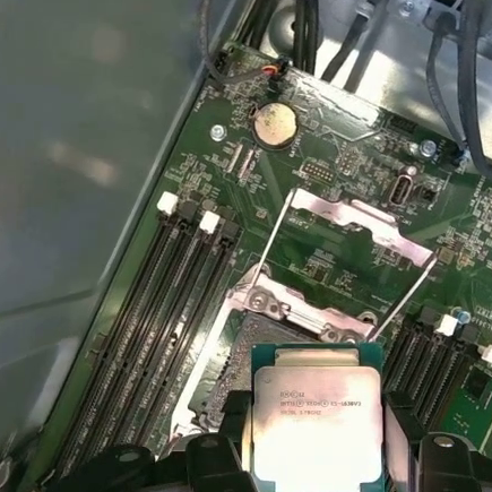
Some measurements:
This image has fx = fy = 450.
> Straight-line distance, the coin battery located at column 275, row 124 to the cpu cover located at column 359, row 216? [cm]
They're about 6 cm apart.
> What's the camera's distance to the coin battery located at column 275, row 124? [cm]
About 21 cm.
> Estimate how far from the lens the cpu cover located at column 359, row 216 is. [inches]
8 in from the camera.
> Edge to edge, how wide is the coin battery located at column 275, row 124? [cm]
2 cm wide.
